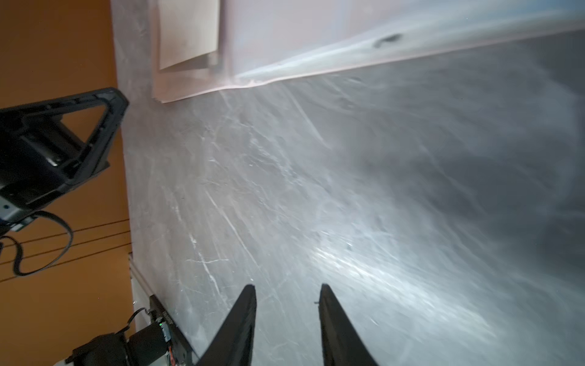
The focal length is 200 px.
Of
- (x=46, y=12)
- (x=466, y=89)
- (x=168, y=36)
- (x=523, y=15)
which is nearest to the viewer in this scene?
(x=523, y=15)

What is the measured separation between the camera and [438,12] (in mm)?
96

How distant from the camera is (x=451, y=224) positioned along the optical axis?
0.113 meters

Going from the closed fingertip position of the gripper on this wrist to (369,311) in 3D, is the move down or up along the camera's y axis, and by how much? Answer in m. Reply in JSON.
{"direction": "down", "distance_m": 0.039}

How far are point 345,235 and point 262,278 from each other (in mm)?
116

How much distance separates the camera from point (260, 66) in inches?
6.50

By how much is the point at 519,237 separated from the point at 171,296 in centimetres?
51.1

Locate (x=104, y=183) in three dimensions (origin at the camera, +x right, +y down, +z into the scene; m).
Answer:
(-0.501, 0.013, 0.563)

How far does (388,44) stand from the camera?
0.371ft

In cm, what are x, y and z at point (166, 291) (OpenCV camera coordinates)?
(-25.6, 22.4, 43.7)

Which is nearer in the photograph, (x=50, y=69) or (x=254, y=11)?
(x=254, y=11)

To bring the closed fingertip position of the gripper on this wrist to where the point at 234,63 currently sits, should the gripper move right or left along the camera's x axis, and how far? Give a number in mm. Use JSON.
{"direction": "left", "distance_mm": 47}

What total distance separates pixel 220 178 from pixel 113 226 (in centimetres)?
55.7

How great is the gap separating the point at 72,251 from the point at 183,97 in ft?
1.846

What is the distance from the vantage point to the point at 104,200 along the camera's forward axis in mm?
571

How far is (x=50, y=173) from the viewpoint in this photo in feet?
0.531

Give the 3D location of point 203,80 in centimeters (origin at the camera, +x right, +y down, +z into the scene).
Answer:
(-9.2, -10.2, 22.8)

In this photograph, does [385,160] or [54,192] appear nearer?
[385,160]

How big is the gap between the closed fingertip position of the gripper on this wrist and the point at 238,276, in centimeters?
18.1

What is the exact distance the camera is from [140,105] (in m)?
0.424

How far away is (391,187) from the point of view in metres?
0.131

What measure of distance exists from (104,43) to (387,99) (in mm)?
710

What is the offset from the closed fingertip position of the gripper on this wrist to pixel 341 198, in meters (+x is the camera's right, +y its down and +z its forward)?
(0.041, -0.037, 0.058)

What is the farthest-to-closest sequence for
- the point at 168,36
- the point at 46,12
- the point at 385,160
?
1. the point at 46,12
2. the point at 168,36
3. the point at 385,160

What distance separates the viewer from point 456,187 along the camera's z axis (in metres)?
0.110

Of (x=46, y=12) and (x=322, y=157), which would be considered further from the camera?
(x=46, y=12)

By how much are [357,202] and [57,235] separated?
28.97 inches
